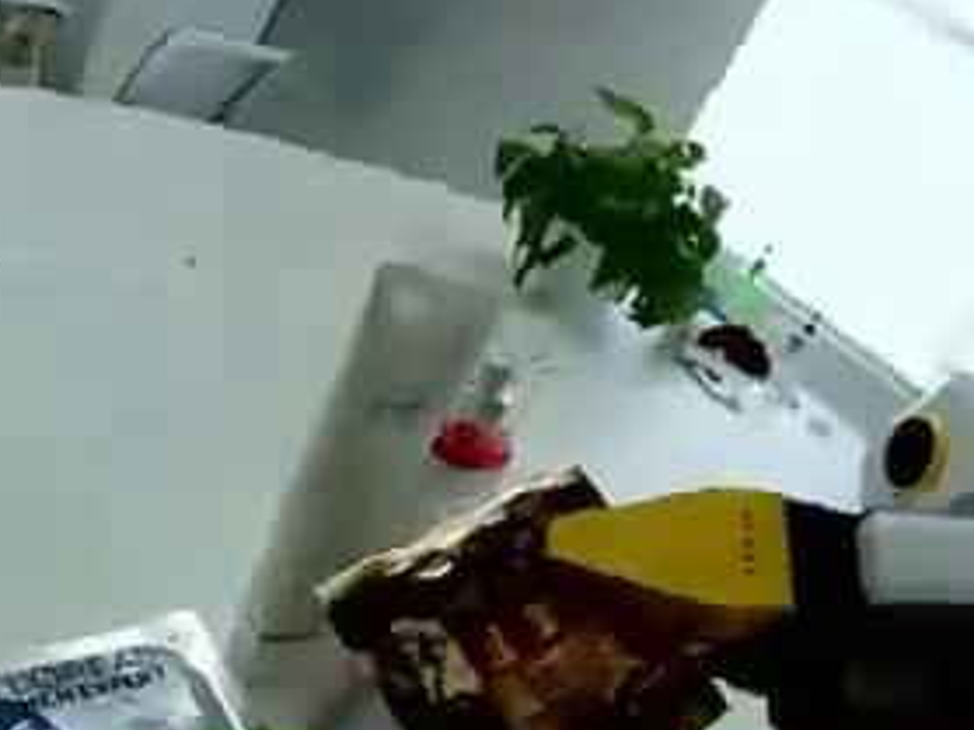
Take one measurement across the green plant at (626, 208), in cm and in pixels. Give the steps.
True size: about 35.8 cm
Edges: (496, 165), (718, 239)
Apparent size = sqrt((718 - 496)^2 + (239 - 165)^2) = 234 px
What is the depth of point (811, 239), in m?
2.310
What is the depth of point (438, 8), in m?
2.838
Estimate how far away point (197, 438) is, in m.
0.409
